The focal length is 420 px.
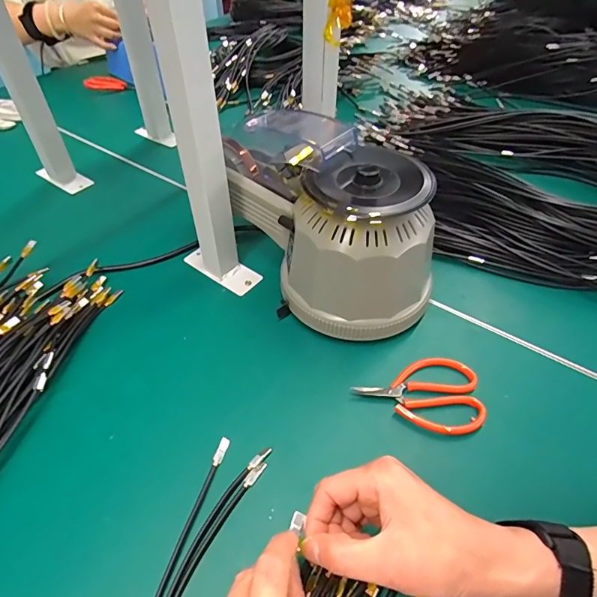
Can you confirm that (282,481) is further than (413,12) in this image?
No

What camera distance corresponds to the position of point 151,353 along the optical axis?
0.43 meters

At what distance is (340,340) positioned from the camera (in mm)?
427

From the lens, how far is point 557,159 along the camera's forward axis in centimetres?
66.0

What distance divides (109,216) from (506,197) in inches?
23.31

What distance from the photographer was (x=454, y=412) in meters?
0.38

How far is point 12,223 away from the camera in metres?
0.65

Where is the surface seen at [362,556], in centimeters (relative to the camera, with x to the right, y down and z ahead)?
(3.5, 14.0, 22.8)

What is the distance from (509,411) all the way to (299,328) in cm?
21.2

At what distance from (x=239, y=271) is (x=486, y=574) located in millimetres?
373

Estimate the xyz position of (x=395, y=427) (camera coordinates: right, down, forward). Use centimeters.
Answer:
(8.6, 11.4, 37.2)

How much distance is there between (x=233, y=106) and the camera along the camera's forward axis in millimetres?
844

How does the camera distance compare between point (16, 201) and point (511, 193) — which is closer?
point (511, 193)

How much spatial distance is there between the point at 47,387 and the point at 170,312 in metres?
0.14

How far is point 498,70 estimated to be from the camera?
87.8 cm

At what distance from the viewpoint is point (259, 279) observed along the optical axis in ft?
1.62

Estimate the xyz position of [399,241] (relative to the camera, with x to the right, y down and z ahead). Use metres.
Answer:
(0.088, -0.050, 0.367)

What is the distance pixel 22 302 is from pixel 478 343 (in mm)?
494

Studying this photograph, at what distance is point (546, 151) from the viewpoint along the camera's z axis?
2.178ft

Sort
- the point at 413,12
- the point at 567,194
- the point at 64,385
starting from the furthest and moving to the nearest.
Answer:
1. the point at 413,12
2. the point at 567,194
3. the point at 64,385

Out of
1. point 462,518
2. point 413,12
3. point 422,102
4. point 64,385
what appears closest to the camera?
point 462,518

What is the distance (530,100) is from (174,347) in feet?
2.89

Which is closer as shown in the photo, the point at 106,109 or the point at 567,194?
the point at 567,194
